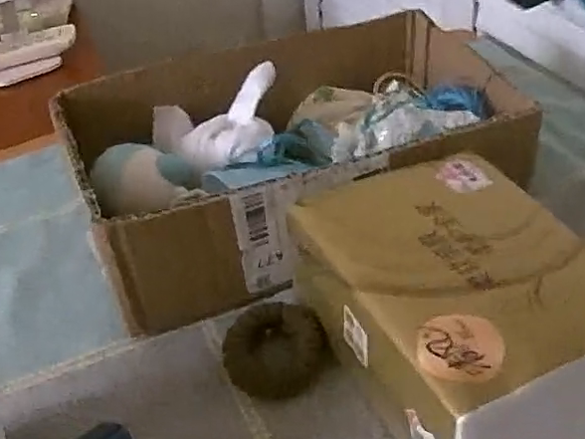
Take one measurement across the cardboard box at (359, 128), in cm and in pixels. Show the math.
True size ~ 22.9 cm
Edge pixels: (92, 218), (506, 80)
Apparent size = sqrt((506 - 92)**2 + (218 - 80)**2) = 436 px
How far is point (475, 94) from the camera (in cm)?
39.7
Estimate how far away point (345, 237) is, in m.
0.29
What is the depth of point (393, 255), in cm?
28.2
